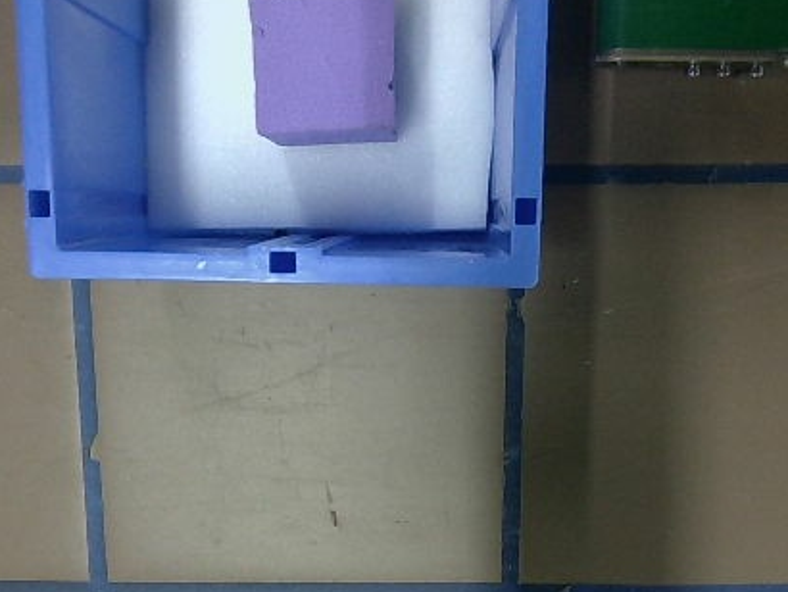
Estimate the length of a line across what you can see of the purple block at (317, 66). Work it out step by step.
Real size ≈ 6.8 cm
Endpoints: (254, 68), (392, 65)
Apparent size = √((392 − 254)² + (68 − 65)²) = 138 px
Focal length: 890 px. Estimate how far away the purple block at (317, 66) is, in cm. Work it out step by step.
Distance = focal length × real size / apparent size = 890 × 6.8 / 138 = 43.9 cm
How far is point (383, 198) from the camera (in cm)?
50.7
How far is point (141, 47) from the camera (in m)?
0.487
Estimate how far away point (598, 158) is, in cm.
53.5
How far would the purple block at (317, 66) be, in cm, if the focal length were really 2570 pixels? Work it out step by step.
Distance = focal length × real size / apparent size = 2570 × 6.8 / 138 = 126.6 cm
